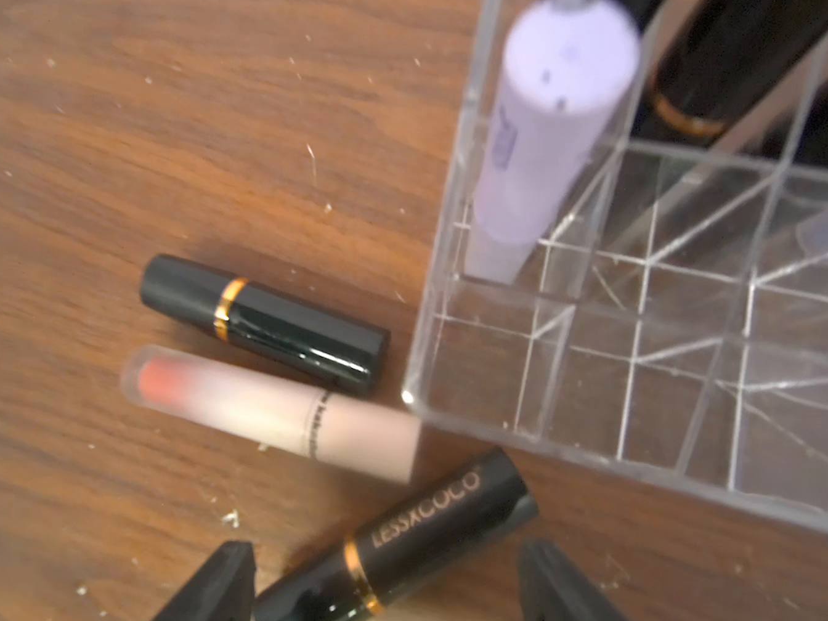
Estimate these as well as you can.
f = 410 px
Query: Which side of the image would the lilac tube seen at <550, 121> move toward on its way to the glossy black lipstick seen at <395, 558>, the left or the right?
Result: left
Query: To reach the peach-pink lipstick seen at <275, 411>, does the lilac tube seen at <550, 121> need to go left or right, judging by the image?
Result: left
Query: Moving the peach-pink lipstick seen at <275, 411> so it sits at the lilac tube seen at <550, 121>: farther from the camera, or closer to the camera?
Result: closer
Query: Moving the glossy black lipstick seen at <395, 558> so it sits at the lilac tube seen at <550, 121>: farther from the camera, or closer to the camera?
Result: closer
